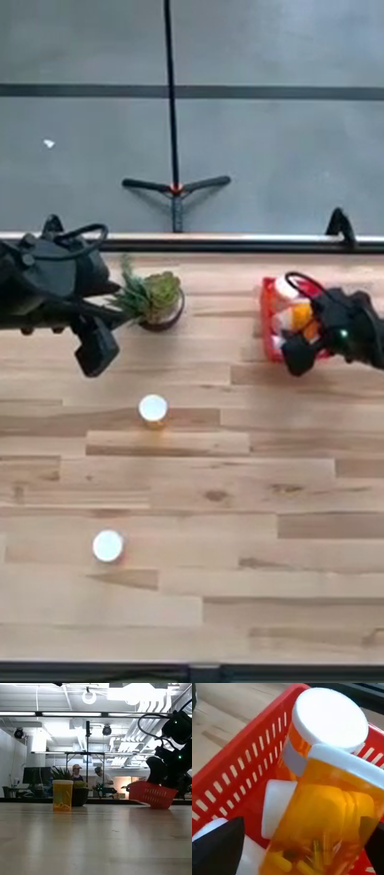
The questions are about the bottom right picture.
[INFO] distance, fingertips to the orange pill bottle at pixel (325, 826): 30 mm.
